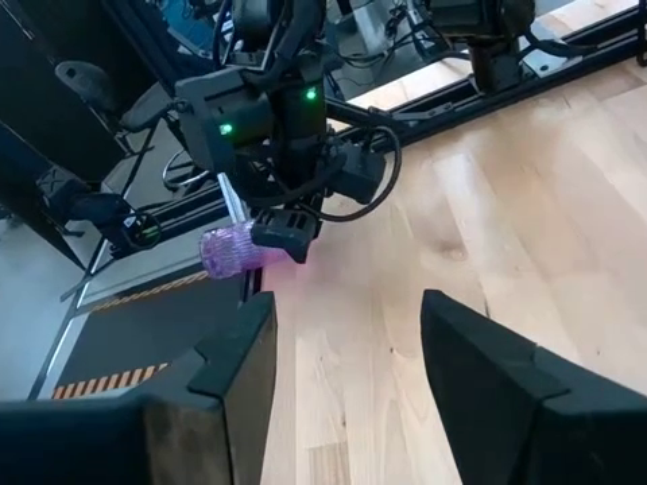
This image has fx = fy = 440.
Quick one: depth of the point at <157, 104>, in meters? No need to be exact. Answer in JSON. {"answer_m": 2.21}
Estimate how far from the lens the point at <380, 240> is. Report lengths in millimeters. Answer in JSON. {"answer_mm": 497}
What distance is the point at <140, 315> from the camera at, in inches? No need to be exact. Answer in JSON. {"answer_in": 74}
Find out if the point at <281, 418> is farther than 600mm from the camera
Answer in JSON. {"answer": false}
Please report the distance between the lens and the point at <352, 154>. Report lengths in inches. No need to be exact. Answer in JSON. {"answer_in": 17}
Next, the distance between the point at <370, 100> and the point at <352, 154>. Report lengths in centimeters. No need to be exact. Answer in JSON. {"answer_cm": 34}
